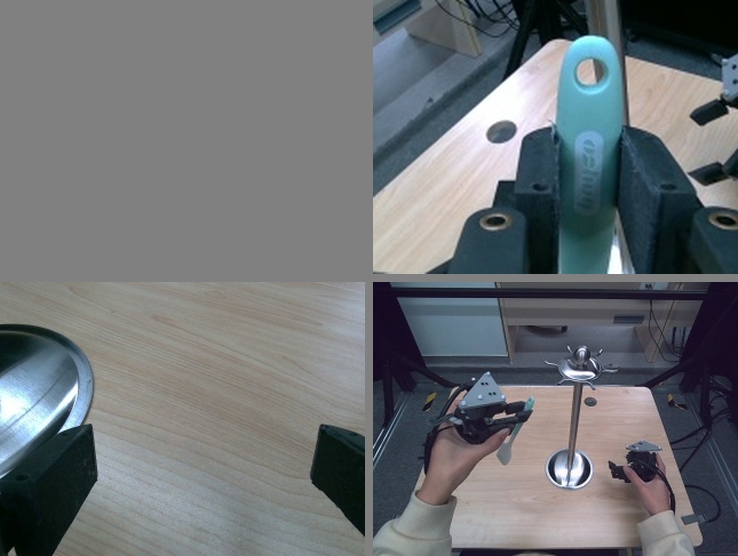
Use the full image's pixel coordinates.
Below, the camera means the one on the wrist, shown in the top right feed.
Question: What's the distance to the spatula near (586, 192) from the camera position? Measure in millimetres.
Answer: 113

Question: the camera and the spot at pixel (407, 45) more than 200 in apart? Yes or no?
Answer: no

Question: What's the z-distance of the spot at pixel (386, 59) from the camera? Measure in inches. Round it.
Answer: 77

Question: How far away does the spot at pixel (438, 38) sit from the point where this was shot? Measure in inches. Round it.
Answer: 76

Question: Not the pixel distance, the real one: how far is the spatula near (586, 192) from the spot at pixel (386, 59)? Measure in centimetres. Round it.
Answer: 209

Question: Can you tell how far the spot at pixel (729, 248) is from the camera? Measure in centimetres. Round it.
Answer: 6

